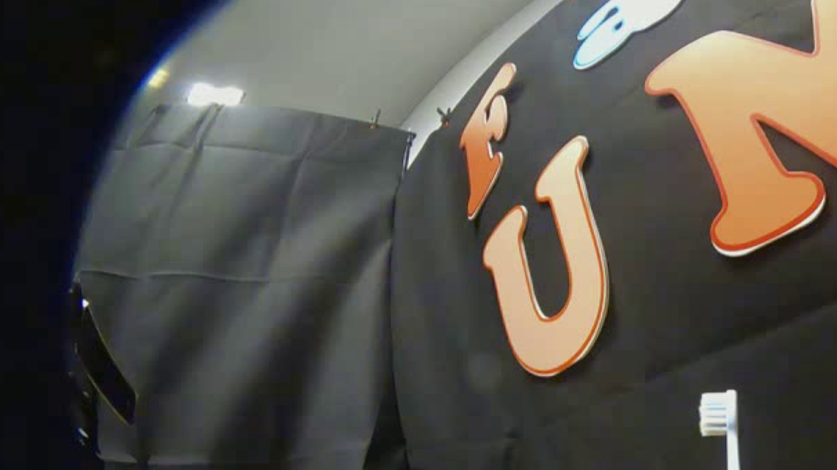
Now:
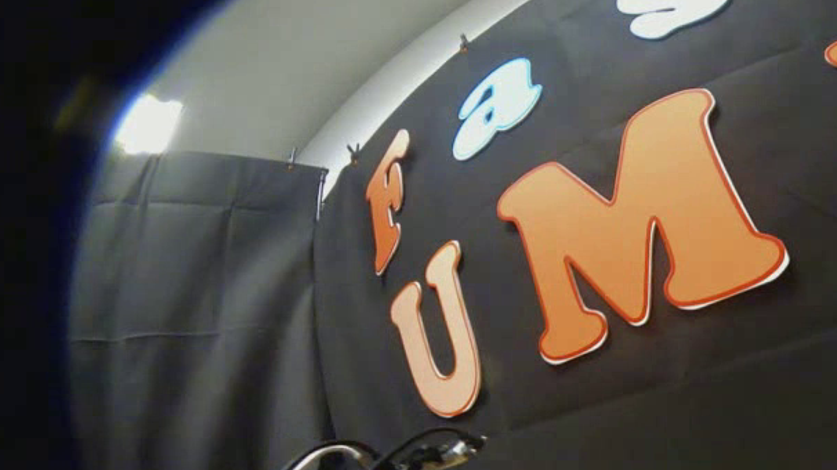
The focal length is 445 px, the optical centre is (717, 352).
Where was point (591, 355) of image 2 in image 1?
[799, 235]
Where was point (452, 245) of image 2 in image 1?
[576, 141]
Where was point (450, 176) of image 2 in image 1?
[572, 86]
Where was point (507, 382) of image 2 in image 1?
[649, 302]
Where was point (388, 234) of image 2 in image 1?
[487, 167]
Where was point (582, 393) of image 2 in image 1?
[777, 300]
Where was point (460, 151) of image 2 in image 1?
[584, 61]
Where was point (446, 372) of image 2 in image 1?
[555, 309]
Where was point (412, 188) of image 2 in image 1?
[519, 114]
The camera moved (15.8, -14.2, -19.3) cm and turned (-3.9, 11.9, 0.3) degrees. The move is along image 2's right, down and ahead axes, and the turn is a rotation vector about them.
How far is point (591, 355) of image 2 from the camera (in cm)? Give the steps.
Match in image 1: (799, 235)
Lens distortion: too large to triangulate
Depth ≈ 57.1 cm
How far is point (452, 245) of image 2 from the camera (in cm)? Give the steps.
Match in image 1: (576, 141)
Lens distortion: too large to triangulate
Depth ≈ 66.1 cm
